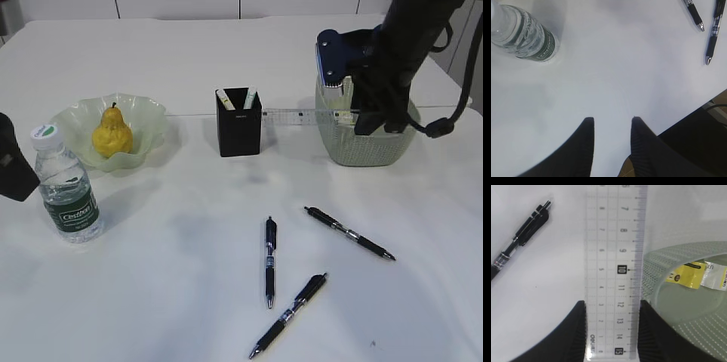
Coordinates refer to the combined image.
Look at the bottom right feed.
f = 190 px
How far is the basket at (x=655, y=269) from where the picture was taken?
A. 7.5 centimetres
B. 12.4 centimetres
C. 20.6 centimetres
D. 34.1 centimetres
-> C
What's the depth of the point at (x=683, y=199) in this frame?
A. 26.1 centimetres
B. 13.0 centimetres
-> A
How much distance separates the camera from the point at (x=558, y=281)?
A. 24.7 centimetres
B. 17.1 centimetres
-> A
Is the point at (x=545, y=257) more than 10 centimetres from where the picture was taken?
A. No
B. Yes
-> B
